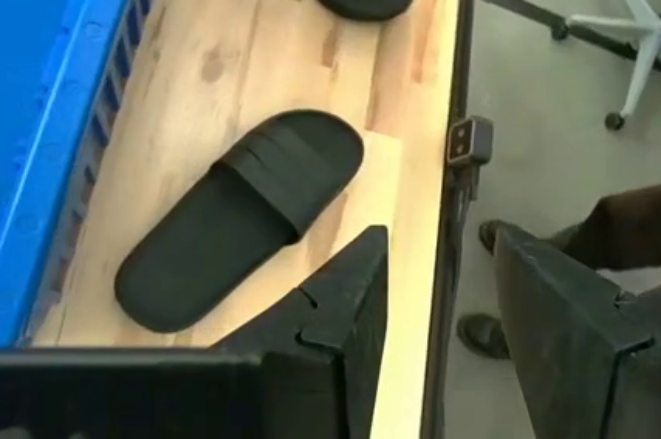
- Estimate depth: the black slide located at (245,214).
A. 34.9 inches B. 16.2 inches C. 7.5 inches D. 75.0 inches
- B.
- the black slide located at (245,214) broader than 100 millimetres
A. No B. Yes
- A.
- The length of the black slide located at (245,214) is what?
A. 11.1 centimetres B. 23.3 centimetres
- B.
